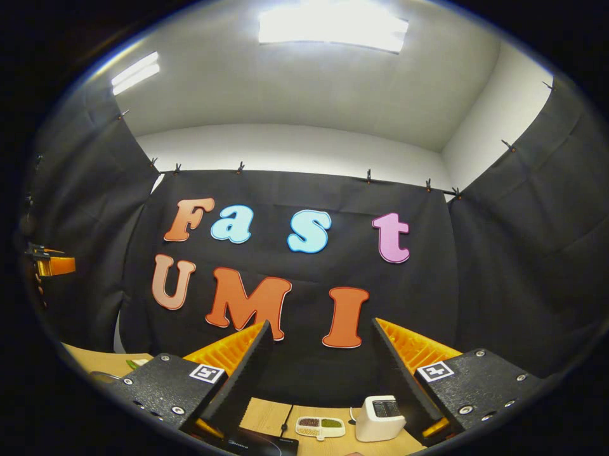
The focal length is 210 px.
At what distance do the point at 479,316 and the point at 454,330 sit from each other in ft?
0.430

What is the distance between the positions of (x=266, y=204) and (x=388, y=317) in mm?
792

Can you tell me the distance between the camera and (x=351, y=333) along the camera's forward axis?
67.3 centimetres

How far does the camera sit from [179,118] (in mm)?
1974

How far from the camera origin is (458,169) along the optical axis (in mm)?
1585

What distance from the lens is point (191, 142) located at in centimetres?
200.4

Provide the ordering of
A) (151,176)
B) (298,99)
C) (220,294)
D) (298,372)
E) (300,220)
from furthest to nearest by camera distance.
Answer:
(298,99), (151,176), (300,220), (220,294), (298,372)

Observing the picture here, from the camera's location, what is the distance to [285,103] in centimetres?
181.6

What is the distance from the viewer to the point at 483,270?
24.27 inches

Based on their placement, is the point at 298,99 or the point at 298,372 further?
the point at 298,99

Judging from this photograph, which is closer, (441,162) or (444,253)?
(444,253)

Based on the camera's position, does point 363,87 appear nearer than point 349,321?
No

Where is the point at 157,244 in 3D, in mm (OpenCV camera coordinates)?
(-813, 96, 908)

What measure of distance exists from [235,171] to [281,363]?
3.937ft

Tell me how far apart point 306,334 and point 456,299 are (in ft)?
2.174

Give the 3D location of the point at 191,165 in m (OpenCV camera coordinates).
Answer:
(-1.208, -0.747, 1.845)

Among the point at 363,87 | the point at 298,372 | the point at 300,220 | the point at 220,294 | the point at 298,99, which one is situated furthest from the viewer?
the point at 298,99

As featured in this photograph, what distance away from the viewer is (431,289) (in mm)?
708

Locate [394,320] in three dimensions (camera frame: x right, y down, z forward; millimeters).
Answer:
(345, 414, 674)

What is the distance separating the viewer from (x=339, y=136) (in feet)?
6.746

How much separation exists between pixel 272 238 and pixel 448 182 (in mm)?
2012

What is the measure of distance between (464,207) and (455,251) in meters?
0.317

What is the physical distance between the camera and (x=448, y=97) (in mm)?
1192
